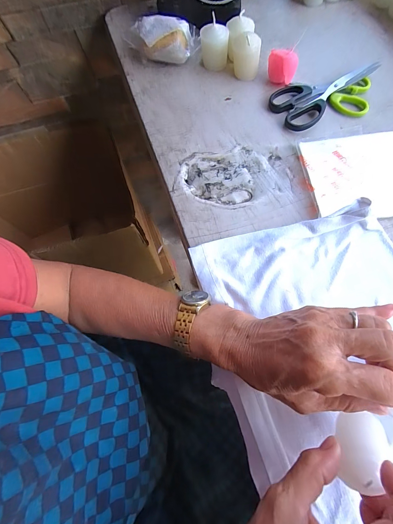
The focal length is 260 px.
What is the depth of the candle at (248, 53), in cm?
35.3
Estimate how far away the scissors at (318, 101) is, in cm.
35.5
